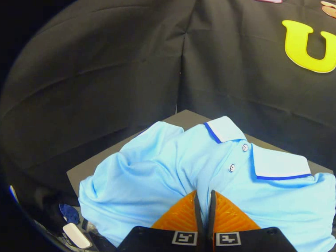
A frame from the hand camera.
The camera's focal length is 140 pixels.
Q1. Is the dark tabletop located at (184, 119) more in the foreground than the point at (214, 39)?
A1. yes

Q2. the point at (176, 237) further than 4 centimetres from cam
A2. yes

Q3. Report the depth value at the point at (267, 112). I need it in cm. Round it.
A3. roughly 58 centimetres

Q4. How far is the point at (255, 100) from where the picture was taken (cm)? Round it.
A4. roughly 59 centimetres

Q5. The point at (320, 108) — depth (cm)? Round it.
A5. roughly 38 centimetres

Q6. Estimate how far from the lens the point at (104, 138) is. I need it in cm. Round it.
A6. roughly 70 centimetres

